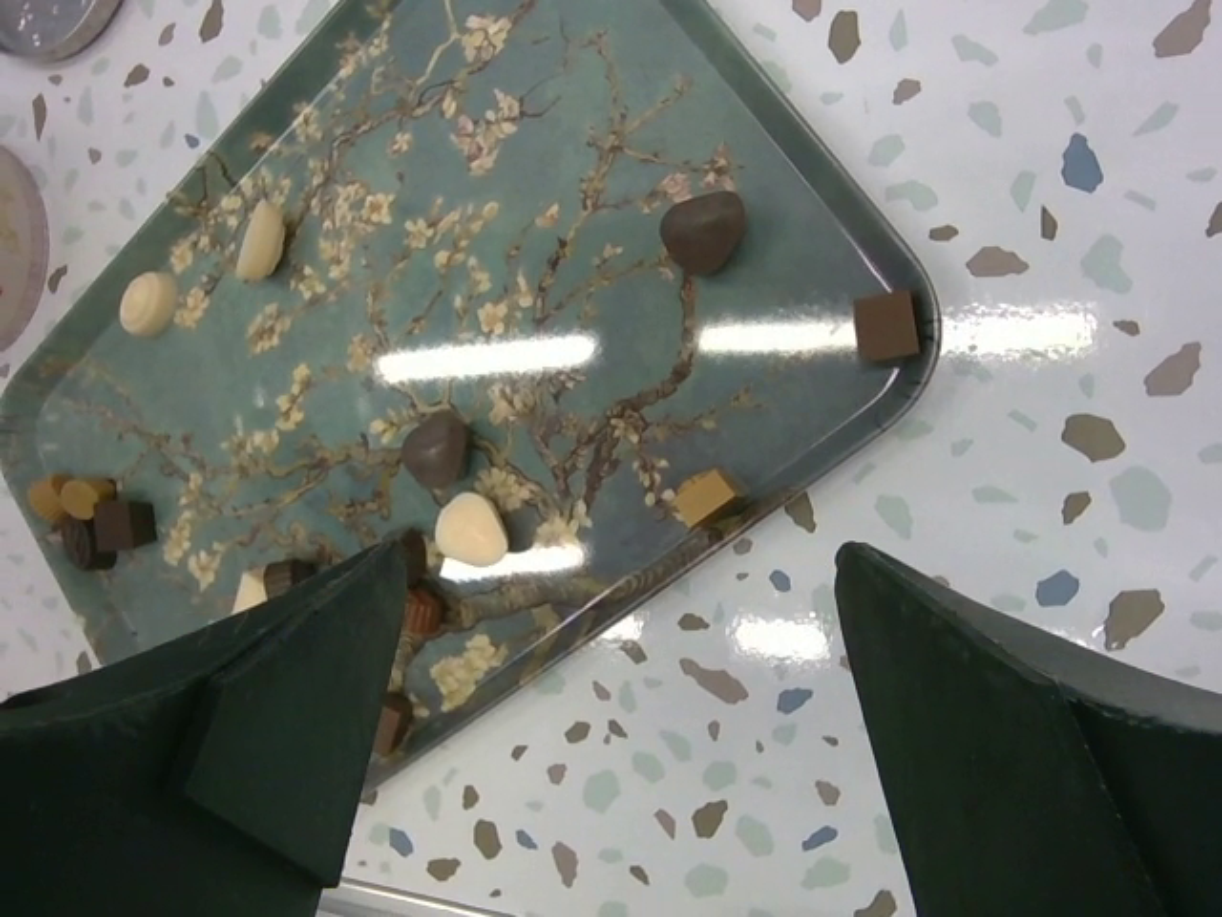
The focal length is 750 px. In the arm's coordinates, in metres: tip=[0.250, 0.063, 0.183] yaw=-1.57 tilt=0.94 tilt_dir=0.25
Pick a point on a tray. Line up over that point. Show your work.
Tray: pixel (573, 211)
Spot straight below the gripper: (752, 524)
Offset right in the image ~ -0.077 m
Offset up in the image ~ 0.135 m
Image right, in the arm's axes = (cos(yaw), sin(yaw)) = (cos(-1.57), sin(-1.57)) = (0.001, -1.000)
Image up, in the arm's axes = (-sin(yaw), cos(yaw)) = (1.000, 0.001)
Move = offset right * image right + offset up * image up = -0.077 * (0.001, -1.000) + 0.135 * (1.000, 0.001) = (0.135, 0.077) m
Goal = tip + move = (0.250, 0.063) + (0.135, 0.077) = (0.385, 0.140) m
Distance to move = sqrt(0.135**2 + 0.077**2) = 0.155 m
Lined up already (within 0.02 m)? 0.155 >= 0.02, so no
